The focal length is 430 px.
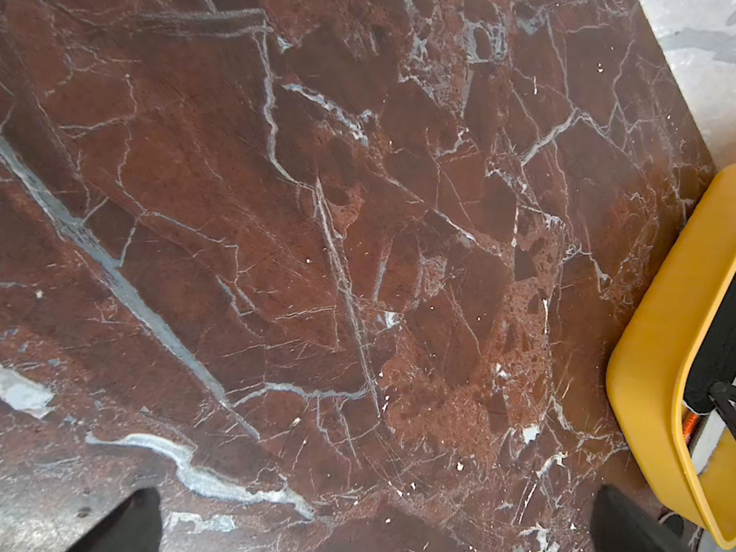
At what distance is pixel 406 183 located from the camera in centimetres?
26.5

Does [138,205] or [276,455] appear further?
[276,455]

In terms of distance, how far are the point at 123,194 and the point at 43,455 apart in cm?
10.7

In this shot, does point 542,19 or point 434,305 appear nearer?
point 434,305

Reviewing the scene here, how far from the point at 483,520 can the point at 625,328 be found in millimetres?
224

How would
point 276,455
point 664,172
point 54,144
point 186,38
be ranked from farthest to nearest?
point 664,172 > point 276,455 > point 186,38 > point 54,144

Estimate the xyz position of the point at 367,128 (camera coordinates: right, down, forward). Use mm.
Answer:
(0, -80, 247)

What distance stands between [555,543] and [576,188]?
0.962 feet

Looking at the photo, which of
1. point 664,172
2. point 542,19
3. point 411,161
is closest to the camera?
point 411,161

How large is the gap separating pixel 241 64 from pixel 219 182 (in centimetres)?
5.5

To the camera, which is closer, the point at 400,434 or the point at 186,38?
the point at 186,38

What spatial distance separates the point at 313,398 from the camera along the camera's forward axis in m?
0.24

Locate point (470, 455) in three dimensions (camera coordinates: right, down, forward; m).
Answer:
(0.075, 0.123, 0.313)

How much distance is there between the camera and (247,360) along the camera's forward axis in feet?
0.73

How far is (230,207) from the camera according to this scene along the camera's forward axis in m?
0.21

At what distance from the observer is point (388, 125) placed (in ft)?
0.83

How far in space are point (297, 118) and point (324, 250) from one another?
6.7cm

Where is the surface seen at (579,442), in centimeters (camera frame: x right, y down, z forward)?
(19.4, 14.2, 38.7)

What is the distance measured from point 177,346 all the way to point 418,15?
8.82 inches

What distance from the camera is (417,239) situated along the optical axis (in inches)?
10.73

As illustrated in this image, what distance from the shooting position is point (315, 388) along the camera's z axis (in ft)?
0.80

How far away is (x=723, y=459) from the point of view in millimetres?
472

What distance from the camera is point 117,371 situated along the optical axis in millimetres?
193
